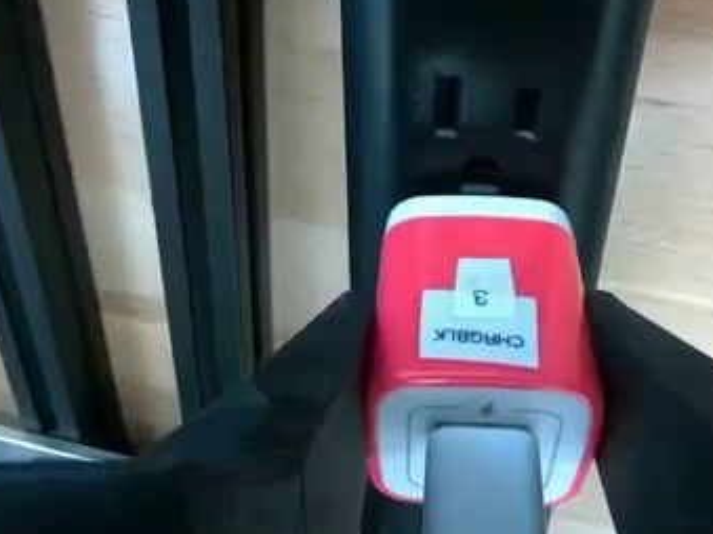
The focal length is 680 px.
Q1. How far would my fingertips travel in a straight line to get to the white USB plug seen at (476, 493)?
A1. 3.4 centimetres

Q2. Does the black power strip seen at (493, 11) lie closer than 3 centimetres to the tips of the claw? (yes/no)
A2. No

